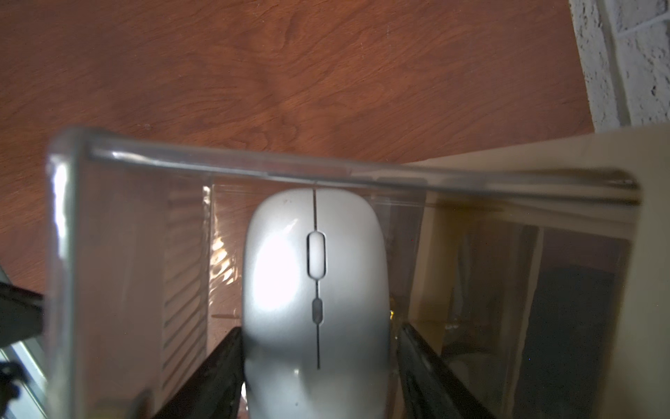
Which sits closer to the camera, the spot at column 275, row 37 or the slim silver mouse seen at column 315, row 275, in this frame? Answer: The slim silver mouse seen at column 315, row 275.
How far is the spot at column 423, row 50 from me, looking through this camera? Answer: 27.0 cm.
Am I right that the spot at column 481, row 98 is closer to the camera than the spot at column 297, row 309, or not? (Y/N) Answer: N.
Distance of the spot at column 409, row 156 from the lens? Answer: 28.1 cm.
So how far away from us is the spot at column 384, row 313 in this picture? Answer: 8.8 cm.
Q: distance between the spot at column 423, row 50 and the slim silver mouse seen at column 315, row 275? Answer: 29.1 cm.
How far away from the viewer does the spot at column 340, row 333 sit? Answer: 8.3 cm.
